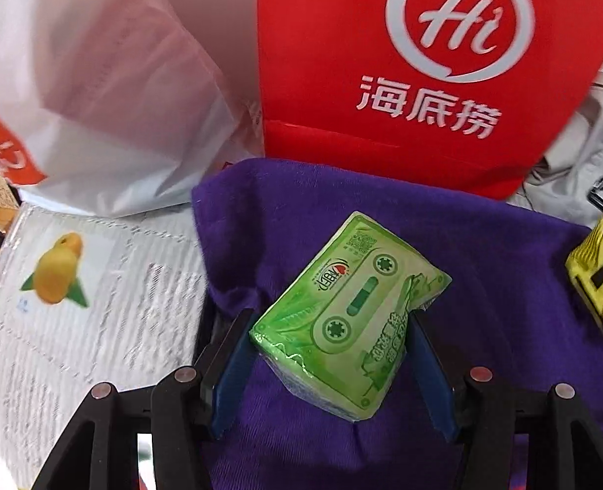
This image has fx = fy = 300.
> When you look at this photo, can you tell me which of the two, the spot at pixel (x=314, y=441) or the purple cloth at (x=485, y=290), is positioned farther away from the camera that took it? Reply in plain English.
The purple cloth at (x=485, y=290) is further away.
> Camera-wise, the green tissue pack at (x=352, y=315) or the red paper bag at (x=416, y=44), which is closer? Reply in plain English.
The green tissue pack, by the look of it.
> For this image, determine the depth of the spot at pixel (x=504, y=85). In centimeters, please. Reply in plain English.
The spot at pixel (x=504, y=85) sits about 13.6 cm away.
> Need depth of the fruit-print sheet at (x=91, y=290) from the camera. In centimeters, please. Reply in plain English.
The depth is 18.9 cm.
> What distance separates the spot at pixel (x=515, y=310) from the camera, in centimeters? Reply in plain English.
Estimated at 19.1 cm.
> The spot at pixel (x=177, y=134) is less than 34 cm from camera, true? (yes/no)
yes
